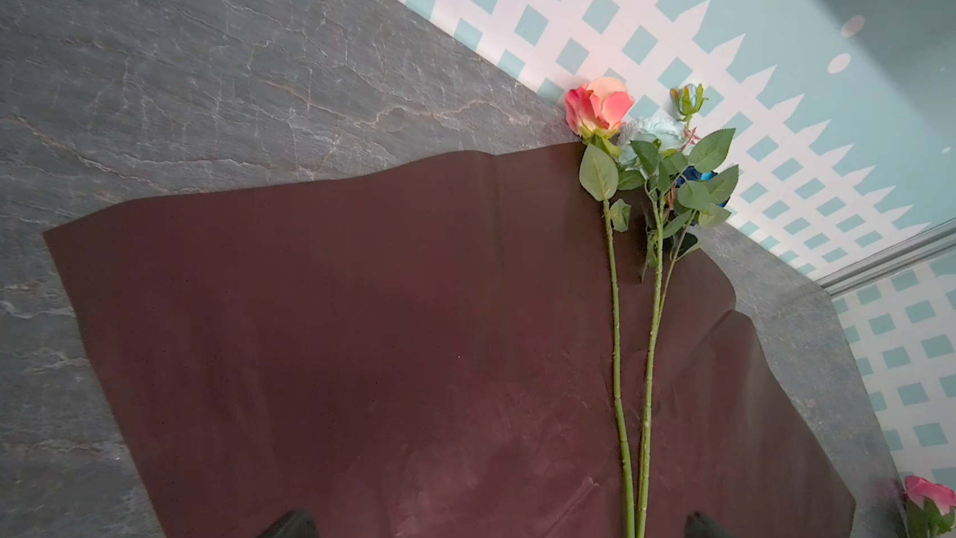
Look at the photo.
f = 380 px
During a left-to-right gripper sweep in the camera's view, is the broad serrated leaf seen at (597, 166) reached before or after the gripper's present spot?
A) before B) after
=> B)
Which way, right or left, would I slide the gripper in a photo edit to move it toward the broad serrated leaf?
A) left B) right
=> B)
